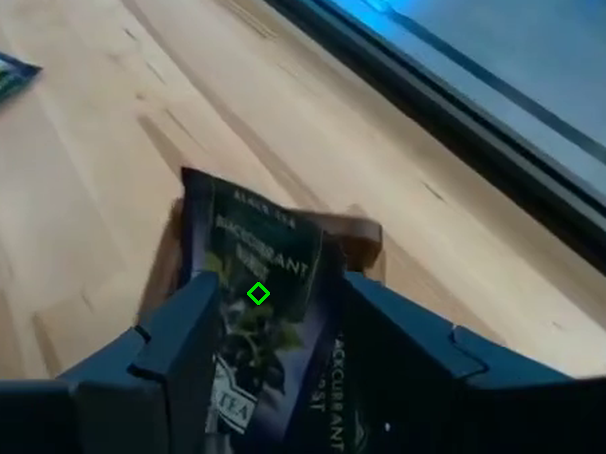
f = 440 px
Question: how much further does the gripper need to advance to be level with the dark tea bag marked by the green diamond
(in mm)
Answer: 14 millimeters

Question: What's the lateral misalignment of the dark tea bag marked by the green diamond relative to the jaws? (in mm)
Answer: left by 7 millimeters

